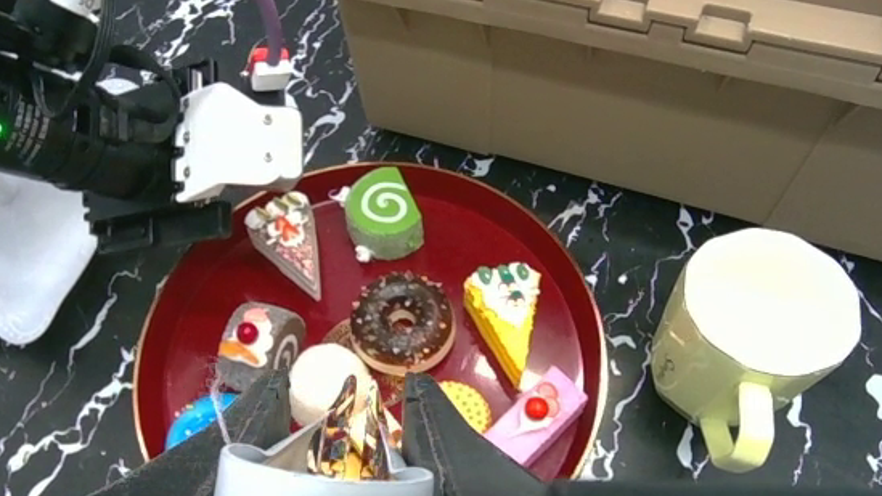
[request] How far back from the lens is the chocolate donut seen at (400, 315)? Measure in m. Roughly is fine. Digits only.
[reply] 0.45
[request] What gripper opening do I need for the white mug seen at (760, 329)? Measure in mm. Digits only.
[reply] 77
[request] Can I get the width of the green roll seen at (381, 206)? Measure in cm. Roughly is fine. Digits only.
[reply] 5
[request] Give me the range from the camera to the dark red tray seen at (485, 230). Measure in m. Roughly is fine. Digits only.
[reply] 0.49
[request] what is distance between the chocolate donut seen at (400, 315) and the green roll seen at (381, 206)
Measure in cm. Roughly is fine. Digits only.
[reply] 8
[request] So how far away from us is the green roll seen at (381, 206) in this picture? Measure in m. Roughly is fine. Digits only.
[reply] 0.47
